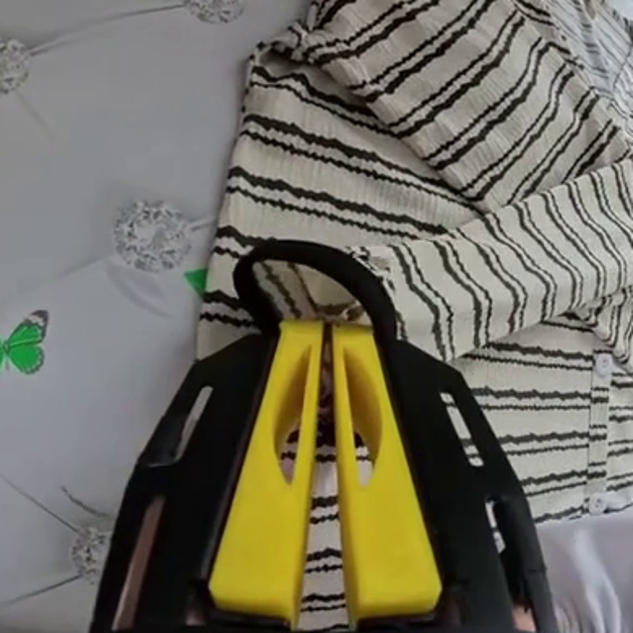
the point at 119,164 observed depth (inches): 7.2
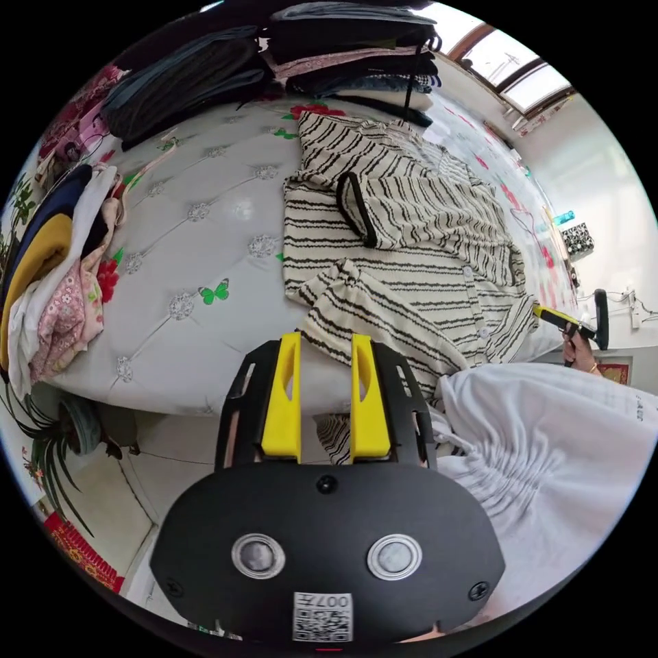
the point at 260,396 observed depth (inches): 3.0
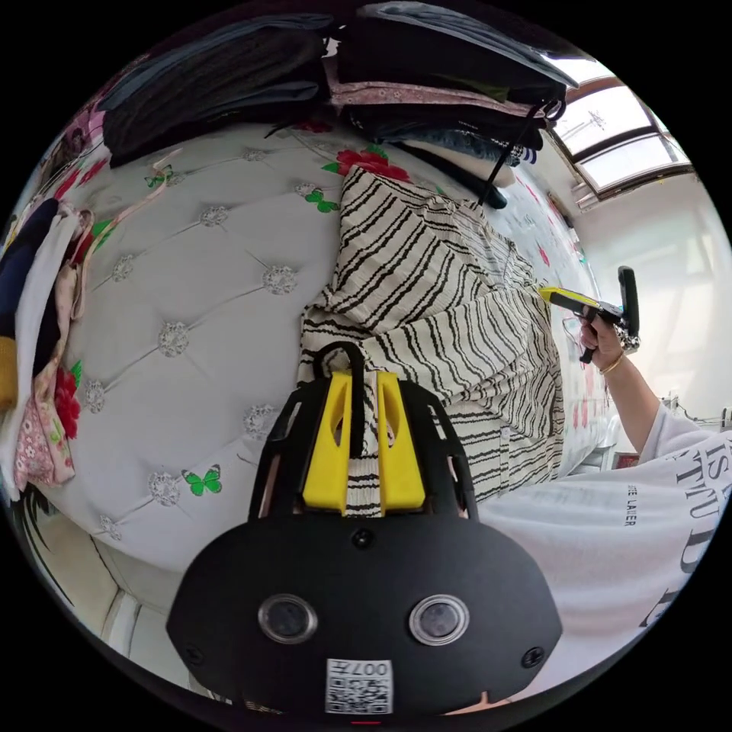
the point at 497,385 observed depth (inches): 10.3
